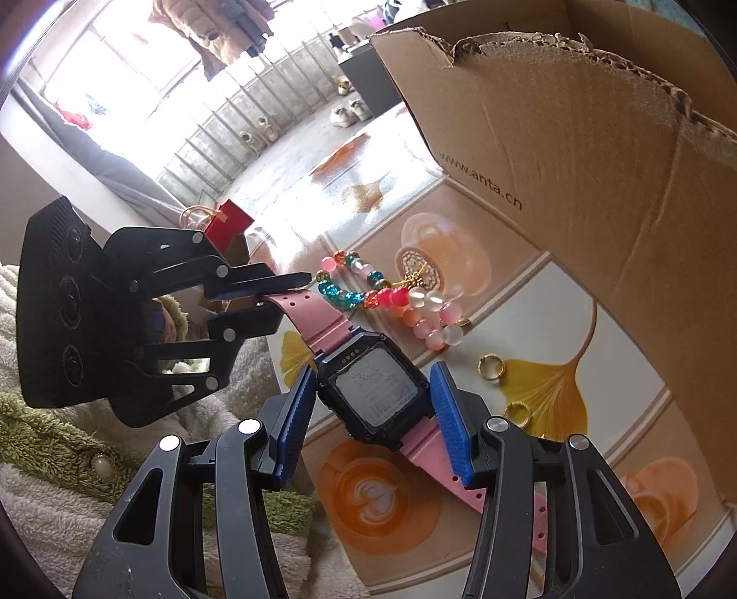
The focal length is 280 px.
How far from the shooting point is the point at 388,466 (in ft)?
0.413

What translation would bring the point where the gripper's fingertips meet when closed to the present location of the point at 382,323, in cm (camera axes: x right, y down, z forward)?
(0.2, -2.5, 3.6)

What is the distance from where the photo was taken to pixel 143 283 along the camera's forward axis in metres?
0.141

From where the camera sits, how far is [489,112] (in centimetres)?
9.4

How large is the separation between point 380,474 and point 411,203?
0.177 metres

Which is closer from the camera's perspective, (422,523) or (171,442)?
(171,442)

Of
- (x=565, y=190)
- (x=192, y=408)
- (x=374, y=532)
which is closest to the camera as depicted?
(x=565, y=190)

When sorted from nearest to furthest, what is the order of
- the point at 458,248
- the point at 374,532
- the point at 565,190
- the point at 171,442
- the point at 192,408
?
the point at 171,442, the point at 565,190, the point at 374,532, the point at 458,248, the point at 192,408

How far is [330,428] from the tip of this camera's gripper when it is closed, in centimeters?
5.0

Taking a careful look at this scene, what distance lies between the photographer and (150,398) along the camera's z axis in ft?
0.423

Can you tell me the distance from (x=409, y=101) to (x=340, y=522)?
0.251 m

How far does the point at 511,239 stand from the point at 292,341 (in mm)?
159

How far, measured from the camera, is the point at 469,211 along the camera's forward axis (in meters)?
0.171

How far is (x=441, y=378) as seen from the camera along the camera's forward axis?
4.11 inches

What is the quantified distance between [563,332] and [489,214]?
0.286ft

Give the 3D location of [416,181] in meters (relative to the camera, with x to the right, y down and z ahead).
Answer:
(0.031, -0.095, 0.207)

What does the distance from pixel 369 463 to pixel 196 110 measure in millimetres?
2453

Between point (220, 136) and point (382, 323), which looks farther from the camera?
point (220, 136)

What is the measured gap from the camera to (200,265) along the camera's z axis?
151mm

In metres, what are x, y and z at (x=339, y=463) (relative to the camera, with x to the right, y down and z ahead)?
(-0.020, 0.089, 0.138)

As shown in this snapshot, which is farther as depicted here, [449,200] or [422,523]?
[449,200]

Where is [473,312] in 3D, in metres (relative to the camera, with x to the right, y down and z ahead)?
(0.050, 0.005, 0.142)

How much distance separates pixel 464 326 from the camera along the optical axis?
141 mm

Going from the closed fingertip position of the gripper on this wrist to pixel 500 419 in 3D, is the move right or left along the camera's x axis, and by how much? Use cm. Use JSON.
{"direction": "right", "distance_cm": 3.7}

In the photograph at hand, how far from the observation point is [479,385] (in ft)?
0.407

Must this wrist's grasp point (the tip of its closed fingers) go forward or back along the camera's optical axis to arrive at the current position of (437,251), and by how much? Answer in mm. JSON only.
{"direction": "forward", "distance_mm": 41}

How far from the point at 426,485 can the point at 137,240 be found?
23.3 cm
